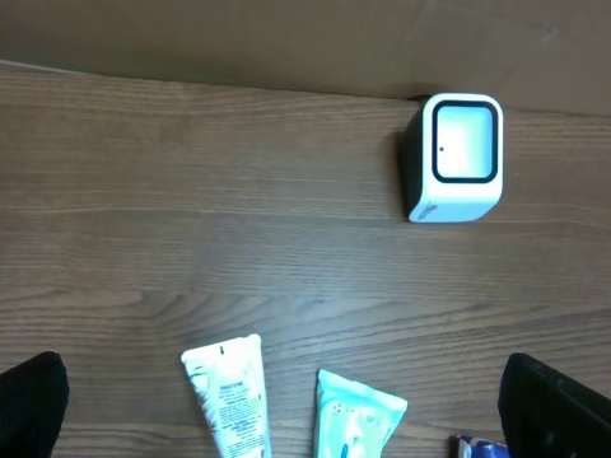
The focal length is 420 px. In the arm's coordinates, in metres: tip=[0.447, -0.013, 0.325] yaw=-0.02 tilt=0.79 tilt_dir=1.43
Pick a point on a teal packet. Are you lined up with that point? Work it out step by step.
Teal packet: pixel (360, 412)
Spot straight below the gripper: (232, 371)
Gap right in the image ≈ 0.122 m
Gap up in the image ≈ -0.036 m
Image right, in the arm's axes = (cos(yaw), sin(yaw)) = (cos(-0.02), sin(-0.02)) = (1.000, -0.020)
Image up, in the arm's axes = (-sin(yaw), cos(yaw)) = (0.020, 1.000)
Move = gap right * image right + gap up * image up = 0.122 * (1.000, -0.020) + (-0.036) * (0.020, 1.000) = (0.121, -0.038) m
Target = tip + move = (0.447, -0.013) + (0.121, -0.038) = (0.568, -0.051) m
Distance to move = sqrt(0.121^2 + (-0.038)^2) = 0.127 m
Lined up (within 0.02 m)? 0.127 >= 0.02, so no
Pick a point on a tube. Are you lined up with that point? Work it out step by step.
Tube: pixel (222, 364)
Spot straight below the gripper: (232, 371)
Gap right in the image ≈ -0.009 m
Gap up in the image ≈ 0.007 m
Image right, in the arm's axes = (cos(yaw), sin(yaw)) = (cos(-0.02), sin(-0.02)) = (1.000, -0.020)
Image up, in the arm's axes = (-sin(yaw), cos(yaw)) = (0.020, 1.000)
Move = gap right * image right + gap up * image up = -0.009 * (1.000, -0.020) + 0.007 * (0.020, 1.000) = (-0.009, 0.007) m
Target = tip + move = (0.447, -0.013) + (-0.009, 0.007) = (0.438, -0.006) m
Distance to move = sqrt((-0.009)^2 + 0.007^2) = 0.011 m
Lined up (within 0.02 m)? 0.011 < 0.02, so yes
